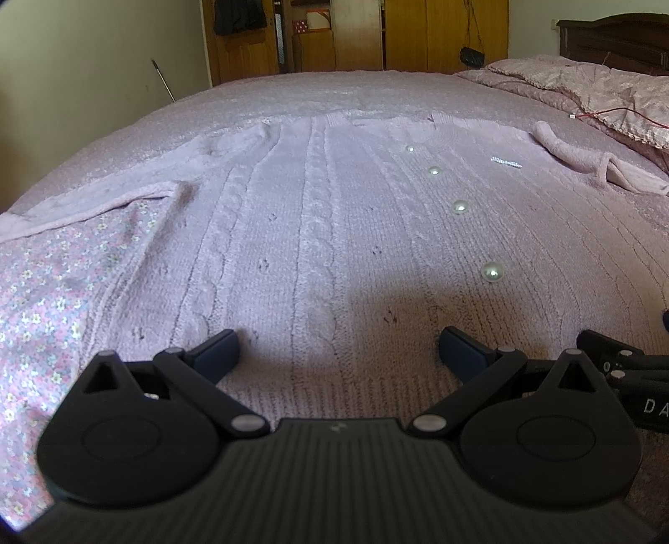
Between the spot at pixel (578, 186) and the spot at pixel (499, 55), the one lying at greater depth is the spot at pixel (499, 55).
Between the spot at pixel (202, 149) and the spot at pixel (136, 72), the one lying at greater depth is the spot at pixel (136, 72).
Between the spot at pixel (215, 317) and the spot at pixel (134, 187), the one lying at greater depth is the spot at pixel (134, 187).
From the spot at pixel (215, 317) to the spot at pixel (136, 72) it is 273 cm.
